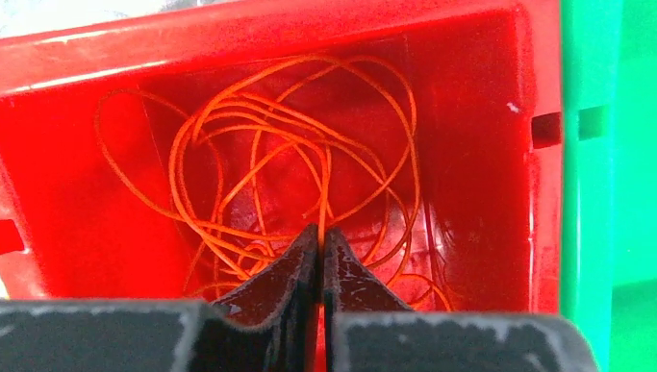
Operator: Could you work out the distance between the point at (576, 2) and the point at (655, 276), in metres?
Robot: Roughly 0.178 metres.
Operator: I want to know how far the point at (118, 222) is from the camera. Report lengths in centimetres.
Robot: About 11.4 centimetres.
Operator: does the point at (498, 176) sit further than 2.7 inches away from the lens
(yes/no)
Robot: Yes.
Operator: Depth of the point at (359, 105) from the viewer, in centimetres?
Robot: Roughly 15.6 centimetres from the viewpoint.
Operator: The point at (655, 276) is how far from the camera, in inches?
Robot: Roughly 7.6 inches from the viewpoint.
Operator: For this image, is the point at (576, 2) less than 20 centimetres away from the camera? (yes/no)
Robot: Yes.
